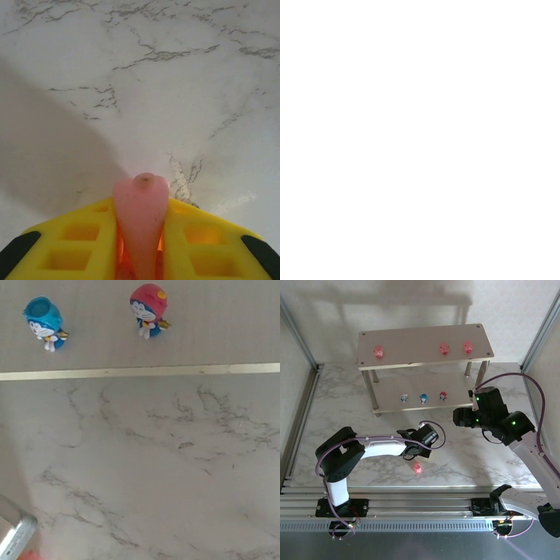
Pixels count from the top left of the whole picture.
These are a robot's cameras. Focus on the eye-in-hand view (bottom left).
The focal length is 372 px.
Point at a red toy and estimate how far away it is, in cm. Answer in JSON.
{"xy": [147, 308], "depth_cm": 29.1}
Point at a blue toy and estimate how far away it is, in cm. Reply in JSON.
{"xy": [44, 321], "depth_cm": 30.8}
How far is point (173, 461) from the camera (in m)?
0.36
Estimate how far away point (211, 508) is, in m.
0.34
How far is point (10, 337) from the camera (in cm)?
36.3
